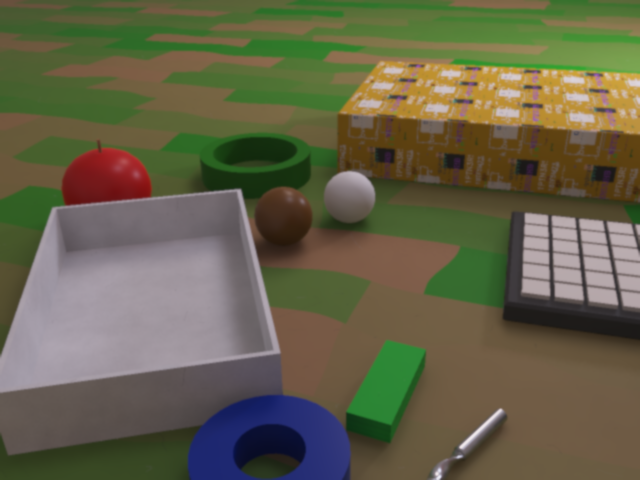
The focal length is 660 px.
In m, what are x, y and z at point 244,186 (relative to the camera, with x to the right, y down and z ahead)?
(-0.064, -0.045, 0.558)

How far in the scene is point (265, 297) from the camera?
1.186 ft

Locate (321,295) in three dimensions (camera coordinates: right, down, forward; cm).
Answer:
(0.1, 3.6, 43.1)

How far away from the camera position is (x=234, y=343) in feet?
1.256

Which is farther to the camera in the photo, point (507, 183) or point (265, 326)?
point (507, 183)

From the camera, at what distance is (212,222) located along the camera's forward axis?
0.494 m

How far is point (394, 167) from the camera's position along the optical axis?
0.587 metres

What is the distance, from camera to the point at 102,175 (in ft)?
1.574

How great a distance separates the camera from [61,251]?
466mm

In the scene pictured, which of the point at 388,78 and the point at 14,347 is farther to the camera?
the point at 388,78

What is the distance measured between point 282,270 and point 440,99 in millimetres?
252

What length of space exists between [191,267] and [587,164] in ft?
1.075

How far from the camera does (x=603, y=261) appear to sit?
0.430 m

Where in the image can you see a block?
[386,391]

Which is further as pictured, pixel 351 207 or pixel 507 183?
pixel 507 183

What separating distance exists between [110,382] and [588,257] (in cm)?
30.6

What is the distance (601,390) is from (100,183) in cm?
35.4

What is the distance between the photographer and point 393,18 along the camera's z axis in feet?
4.171
